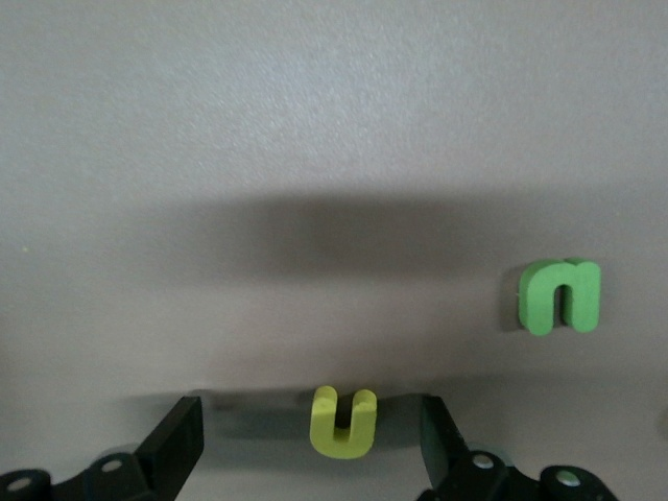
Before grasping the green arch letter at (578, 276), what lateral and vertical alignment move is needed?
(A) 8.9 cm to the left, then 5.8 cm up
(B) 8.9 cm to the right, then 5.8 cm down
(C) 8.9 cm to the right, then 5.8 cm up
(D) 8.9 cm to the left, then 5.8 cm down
(C) 8.9 cm to the right, then 5.8 cm up
